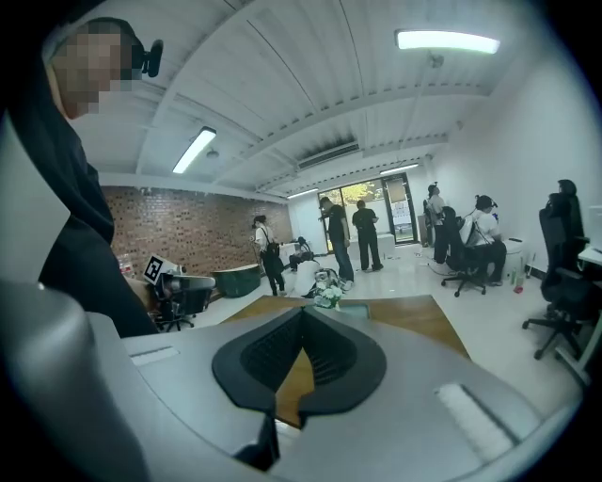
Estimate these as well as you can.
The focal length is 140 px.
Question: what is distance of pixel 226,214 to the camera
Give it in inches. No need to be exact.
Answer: Around 135 in.

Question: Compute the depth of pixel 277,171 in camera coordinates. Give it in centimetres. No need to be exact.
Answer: Close to 374 cm.

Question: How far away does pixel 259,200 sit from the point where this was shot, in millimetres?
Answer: Approximately 4693 mm.

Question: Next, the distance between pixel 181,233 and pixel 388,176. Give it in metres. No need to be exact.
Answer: I get 6.49 m.

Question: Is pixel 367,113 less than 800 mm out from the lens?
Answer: No

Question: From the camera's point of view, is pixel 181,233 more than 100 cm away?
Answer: Yes

